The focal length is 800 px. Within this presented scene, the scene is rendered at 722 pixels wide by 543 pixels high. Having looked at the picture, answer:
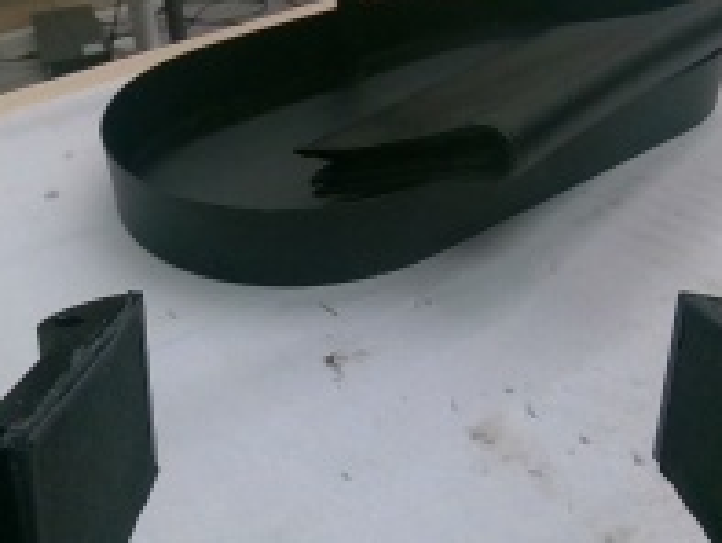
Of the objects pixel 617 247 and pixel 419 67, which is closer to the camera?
pixel 617 247

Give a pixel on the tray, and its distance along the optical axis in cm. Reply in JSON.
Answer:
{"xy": [295, 247], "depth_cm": 25.4}

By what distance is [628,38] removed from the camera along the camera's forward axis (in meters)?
0.307

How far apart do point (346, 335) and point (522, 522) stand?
82 millimetres

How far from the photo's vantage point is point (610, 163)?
1.047 ft

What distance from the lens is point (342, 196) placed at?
0.947ft

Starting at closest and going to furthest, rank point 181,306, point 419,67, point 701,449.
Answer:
point 701,449 < point 181,306 < point 419,67

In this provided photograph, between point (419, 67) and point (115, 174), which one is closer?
point (115, 174)

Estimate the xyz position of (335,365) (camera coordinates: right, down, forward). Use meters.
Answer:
(-0.008, 0.028, 0.233)

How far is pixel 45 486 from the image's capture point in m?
0.071

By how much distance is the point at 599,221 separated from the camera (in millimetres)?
292

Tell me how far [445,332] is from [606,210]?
0.093 m

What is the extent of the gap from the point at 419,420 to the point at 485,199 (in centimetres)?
9.5

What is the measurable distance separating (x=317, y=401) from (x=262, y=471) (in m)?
0.028

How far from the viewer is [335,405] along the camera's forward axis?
8.63 inches

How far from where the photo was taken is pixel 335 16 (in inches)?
15.17

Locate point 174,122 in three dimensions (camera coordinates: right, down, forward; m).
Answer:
(-0.082, -0.065, 0.353)

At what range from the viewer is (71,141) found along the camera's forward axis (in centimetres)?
35.8
